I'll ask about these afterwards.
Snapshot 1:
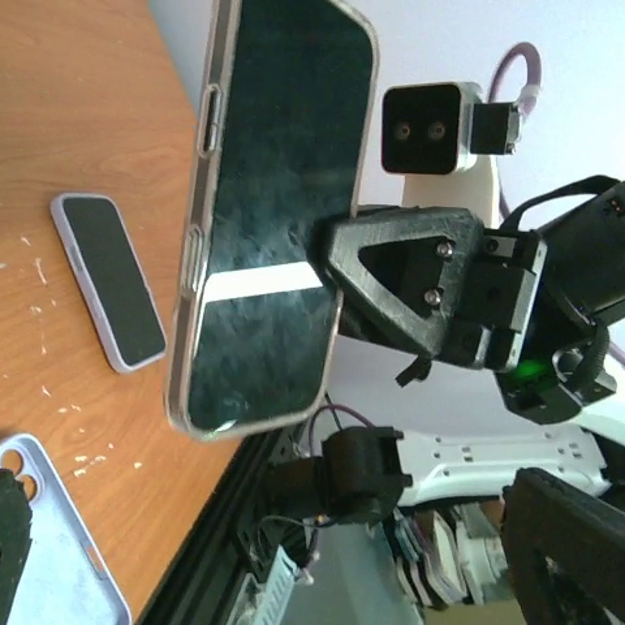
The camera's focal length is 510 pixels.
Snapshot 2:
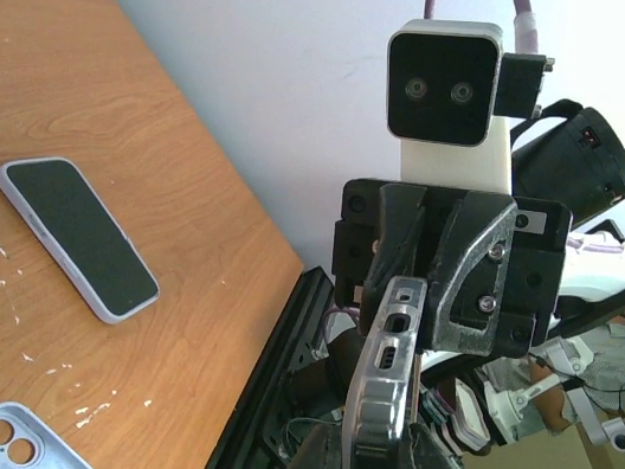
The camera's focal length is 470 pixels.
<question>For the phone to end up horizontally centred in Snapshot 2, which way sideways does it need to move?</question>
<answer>right</answer>
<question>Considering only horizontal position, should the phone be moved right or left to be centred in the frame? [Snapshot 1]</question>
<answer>right</answer>
